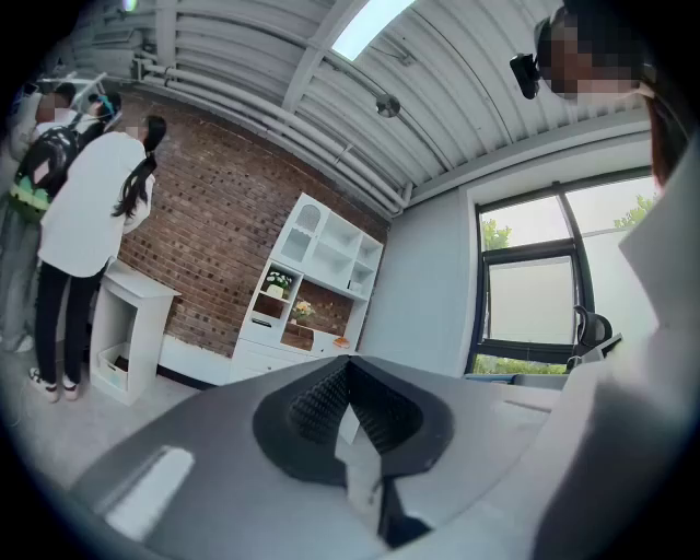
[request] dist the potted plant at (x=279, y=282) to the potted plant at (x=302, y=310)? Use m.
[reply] Roughly 0.285 m
